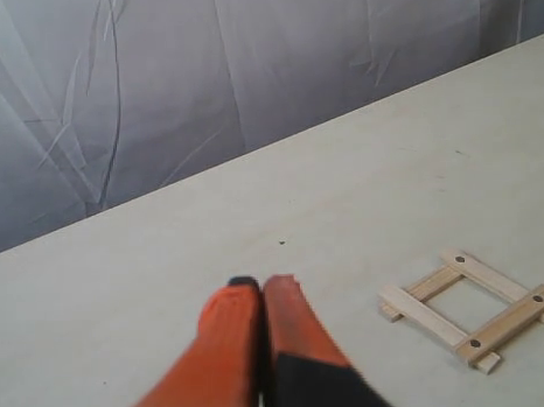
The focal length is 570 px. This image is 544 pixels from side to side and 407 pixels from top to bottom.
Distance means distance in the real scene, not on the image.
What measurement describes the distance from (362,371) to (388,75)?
62.6cm

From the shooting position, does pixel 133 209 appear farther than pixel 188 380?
Yes

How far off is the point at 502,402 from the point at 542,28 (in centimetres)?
87.6

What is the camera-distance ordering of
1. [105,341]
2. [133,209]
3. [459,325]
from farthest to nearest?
[133,209] → [105,341] → [459,325]

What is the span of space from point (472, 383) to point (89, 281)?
383mm

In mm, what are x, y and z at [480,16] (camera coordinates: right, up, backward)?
(366, 329, -1008)

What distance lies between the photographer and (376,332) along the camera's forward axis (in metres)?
0.51

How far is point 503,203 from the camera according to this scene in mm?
624

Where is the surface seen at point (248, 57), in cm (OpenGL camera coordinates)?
(-3.6, 21.7, -84.1)

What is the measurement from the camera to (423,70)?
101.5 cm

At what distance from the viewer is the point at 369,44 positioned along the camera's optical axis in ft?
3.04

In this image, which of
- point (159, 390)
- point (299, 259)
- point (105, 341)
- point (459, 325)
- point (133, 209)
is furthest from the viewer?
point (133, 209)

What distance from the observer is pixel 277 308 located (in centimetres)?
10.1

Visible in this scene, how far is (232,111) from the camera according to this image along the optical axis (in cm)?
87.8

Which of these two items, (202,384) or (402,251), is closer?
(202,384)

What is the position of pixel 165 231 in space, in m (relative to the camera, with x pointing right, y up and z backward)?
(-0.124, -0.032, -0.665)

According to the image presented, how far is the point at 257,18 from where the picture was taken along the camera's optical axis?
81.4cm

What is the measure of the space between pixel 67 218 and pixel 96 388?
408 mm

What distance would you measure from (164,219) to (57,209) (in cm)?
24.4

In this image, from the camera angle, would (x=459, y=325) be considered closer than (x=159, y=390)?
No

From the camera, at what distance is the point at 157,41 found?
0.77 metres

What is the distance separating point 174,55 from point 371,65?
34.6cm

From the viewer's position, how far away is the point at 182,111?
2.754ft
